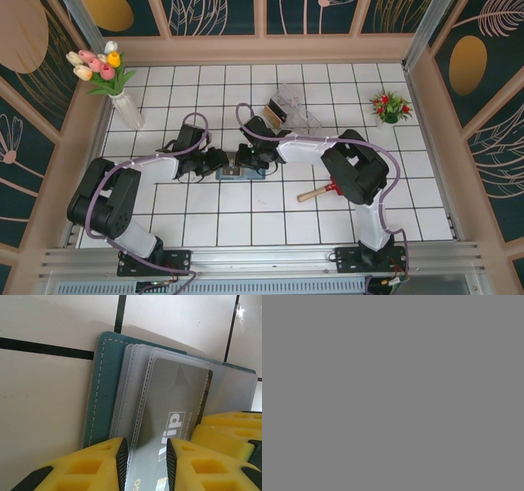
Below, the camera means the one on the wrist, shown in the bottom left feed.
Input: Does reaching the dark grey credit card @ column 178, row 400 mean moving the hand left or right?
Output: To center on the dark grey credit card @ column 178, row 400, the arm must translate right.
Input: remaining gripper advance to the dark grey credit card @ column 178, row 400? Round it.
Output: The dark grey credit card @ column 178, row 400 lies ahead of the gripper tips, along the gripper axis, by 2 cm.
